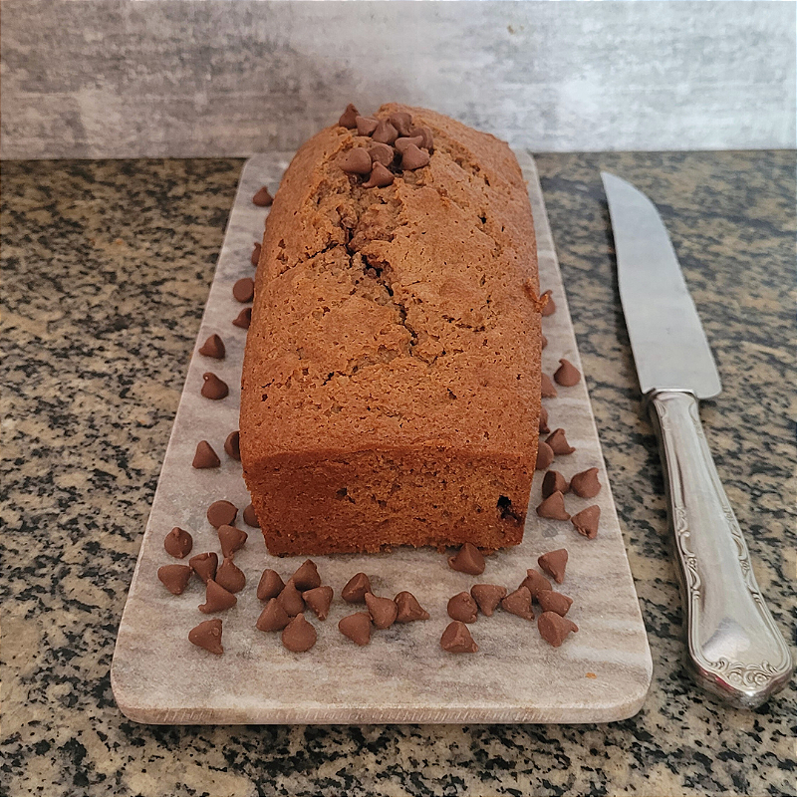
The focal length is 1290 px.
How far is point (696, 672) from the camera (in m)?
0.473
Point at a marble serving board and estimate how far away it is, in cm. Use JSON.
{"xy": [394, 651], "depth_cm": 48.5}
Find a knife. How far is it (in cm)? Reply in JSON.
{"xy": [688, 462], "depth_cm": 53.8}
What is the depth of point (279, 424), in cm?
49.5
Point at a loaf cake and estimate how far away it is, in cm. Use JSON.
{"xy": [396, 343], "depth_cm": 51.1}
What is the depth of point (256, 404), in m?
0.506
